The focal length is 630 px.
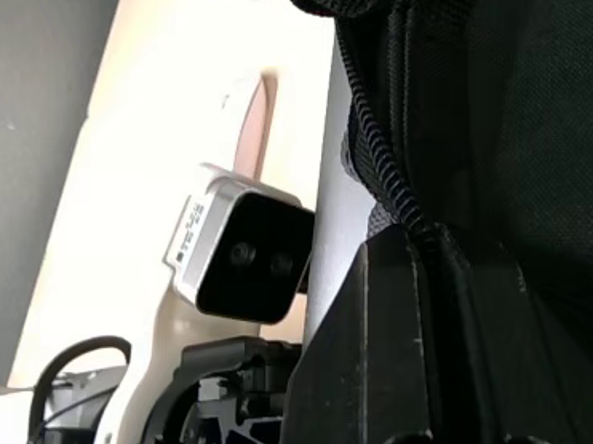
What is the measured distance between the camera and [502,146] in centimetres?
10.5

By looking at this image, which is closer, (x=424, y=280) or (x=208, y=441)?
(x=424, y=280)

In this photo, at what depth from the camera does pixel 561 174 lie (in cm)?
9.9

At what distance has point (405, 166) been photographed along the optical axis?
3.71 inches

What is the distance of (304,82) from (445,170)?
24.1 centimetres

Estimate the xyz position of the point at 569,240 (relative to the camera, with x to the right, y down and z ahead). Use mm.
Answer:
(42, 3, 94)

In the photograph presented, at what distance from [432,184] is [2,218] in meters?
0.67

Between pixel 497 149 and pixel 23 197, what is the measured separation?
67.1 cm

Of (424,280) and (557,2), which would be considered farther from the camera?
(557,2)

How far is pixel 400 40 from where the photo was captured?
101 millimetres

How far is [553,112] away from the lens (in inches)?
4.03

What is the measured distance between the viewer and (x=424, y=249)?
82mm

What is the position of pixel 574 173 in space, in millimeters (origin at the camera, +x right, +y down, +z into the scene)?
(45, -8, 97)

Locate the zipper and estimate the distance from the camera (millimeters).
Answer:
[387, 198], 93 millimeters

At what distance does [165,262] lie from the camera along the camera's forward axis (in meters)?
0.20

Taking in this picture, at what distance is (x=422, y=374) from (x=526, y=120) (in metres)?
0.06

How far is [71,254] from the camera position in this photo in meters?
0.56

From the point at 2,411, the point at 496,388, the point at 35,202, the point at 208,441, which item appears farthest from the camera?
the point at 35,202
